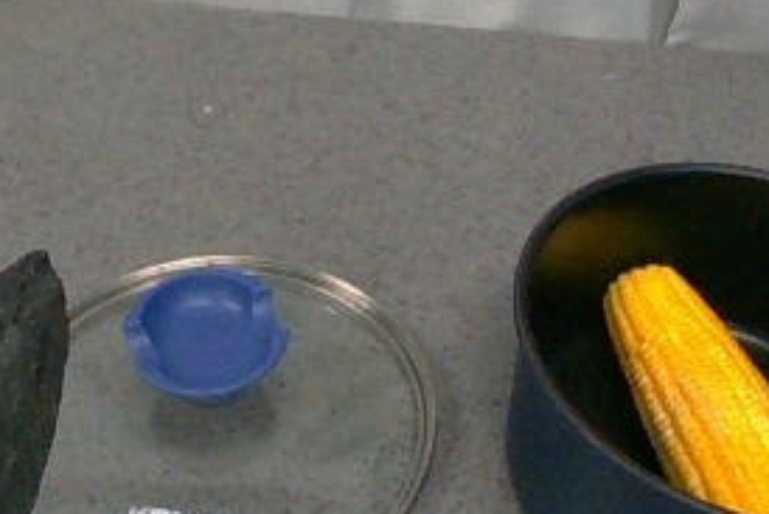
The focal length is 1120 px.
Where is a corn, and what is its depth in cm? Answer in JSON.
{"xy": [731, 445], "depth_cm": 37.1}
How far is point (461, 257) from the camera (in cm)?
53.5
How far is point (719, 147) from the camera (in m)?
0.624
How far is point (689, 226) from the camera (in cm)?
46.4
